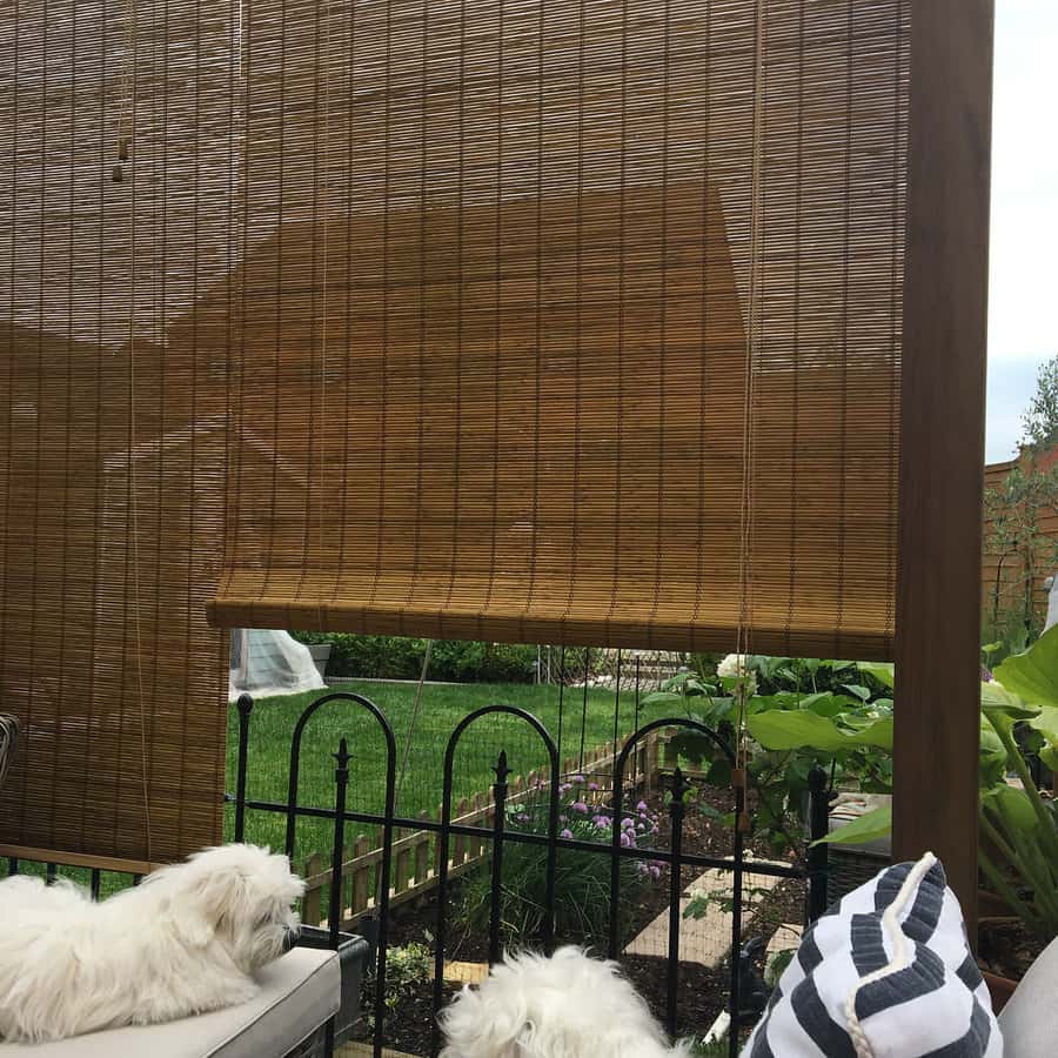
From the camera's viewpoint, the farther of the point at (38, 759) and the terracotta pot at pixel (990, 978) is the point at (38, 759).
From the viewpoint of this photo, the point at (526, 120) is 13.0 feet away.
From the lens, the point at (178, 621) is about 13.6 feet away.
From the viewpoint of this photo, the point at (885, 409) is 12.2 feet away.
